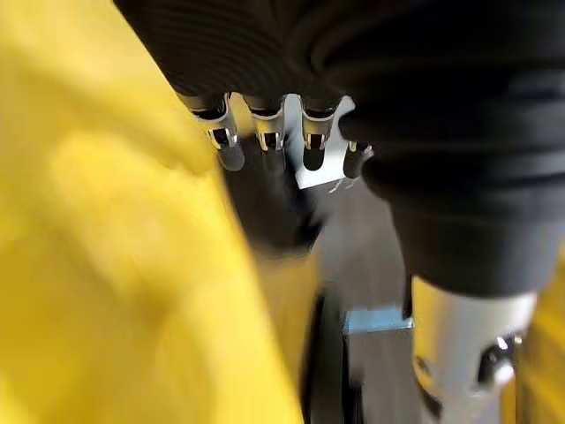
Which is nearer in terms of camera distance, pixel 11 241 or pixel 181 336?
pixel 11 241

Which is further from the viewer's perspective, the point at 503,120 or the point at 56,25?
the point at 56,25

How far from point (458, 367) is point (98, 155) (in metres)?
0.181

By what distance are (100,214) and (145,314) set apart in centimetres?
6.0

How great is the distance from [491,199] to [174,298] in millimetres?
176

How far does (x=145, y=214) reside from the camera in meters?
0.168

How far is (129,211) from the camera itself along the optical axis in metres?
0.159

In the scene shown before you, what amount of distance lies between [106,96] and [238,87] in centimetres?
10.4

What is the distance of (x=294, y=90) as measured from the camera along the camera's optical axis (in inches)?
3.62

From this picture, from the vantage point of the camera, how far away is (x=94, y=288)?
136mm

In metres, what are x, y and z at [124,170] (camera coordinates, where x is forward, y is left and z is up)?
(0.159, 0.095, 0.033)

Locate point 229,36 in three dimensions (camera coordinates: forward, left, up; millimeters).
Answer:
(71, 15, 49)

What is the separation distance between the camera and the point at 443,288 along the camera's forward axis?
0.213 feet

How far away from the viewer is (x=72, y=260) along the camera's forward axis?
130mm

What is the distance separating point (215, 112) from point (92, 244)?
0.091 meters

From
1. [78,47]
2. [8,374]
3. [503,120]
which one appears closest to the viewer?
[503,120]

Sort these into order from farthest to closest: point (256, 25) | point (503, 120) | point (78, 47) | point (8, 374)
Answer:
1. point (78, 47)
2. point (8, 374)
3. point (256, 25)
4. point (503, 120)

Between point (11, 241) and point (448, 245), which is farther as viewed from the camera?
point (11, 241)

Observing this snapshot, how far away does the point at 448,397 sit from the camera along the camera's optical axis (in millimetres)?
80

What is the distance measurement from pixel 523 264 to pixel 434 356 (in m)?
0.035

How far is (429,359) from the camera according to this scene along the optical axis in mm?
77

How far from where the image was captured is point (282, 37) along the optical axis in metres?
0.066

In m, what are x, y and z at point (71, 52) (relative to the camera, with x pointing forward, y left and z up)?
(0.137, 0.108, 0.087)
